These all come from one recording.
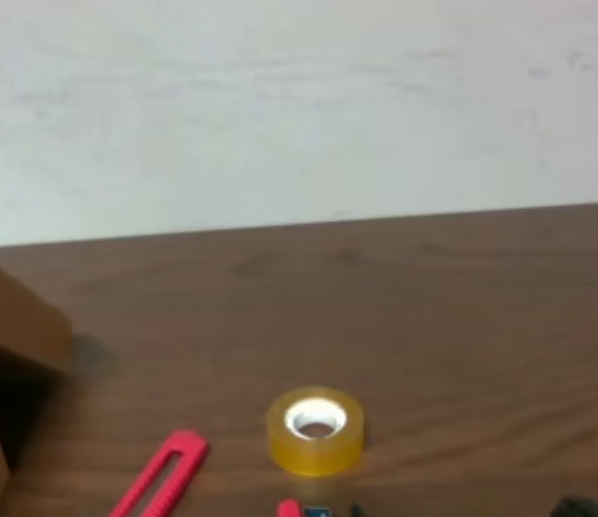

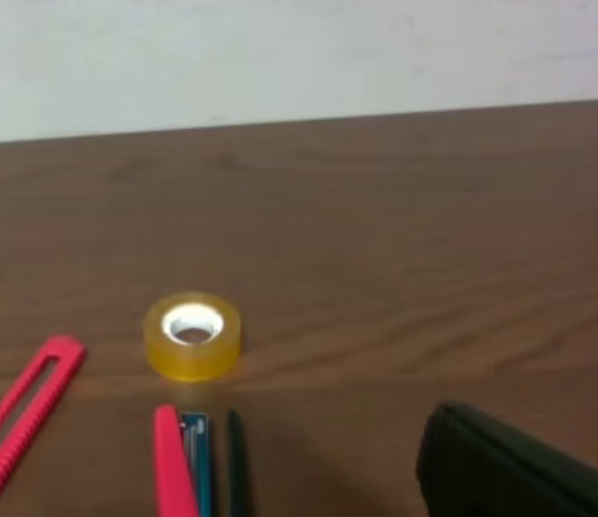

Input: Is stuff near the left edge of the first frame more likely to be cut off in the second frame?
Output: yes
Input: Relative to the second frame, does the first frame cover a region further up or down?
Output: up
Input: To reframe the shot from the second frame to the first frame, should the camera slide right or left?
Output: left
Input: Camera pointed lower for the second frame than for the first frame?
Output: yes
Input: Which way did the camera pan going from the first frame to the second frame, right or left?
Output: right
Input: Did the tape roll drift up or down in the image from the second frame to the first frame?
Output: down
